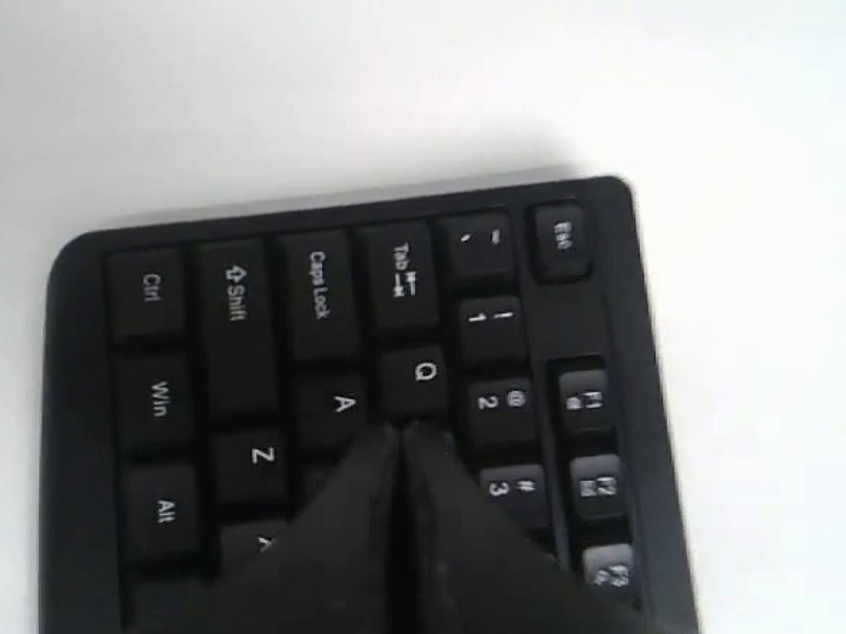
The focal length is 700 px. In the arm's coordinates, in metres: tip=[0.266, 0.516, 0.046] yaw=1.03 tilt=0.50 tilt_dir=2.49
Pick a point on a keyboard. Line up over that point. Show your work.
Keyboard: pixel (222, 351)
Going straight down, the gripper lands at: (379, 482)
Error right in the image ≈ -0.038 m
Error up in the image ≈ 0.030 m
Image right, in the arm's axes = (cos(yaw), sin(yaw)) = (cos(1.03), sin(1.03)) = (0.515, 0.857)
Image up, in the arm's axes = (-sin(yaw), cos(yaw)) = (-0.857, 0.515)
Move = error right × image right + error up × image up = -0.038 × (0.515, 0.857) + 0.030 × (-0.857, 0.515) = (-0.045, -0.017) m
Goal = tip + move = (0.266, 0.516) + (-0.045, -0.017) = (0.221, 0.499) m
Distance to move = √((-0.045)² + (-0.017)²) = 0.048 m
Lined up to begin with (within 0.02 m)? 0.048 ≥ 0.02, so no
